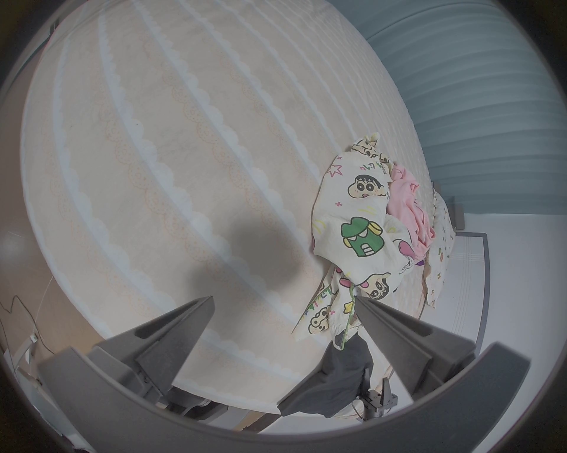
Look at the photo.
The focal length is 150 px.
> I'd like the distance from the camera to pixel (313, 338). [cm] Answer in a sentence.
It's about 20.6 centimeters away.
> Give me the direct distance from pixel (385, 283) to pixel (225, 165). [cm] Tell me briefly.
Somewhere around 21.1 centimeters.
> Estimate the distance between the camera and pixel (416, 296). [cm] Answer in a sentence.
It's roughly 57.8 centimeters from the lens.
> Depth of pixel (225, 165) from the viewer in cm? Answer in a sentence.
I'd say 14.0 centimeters.
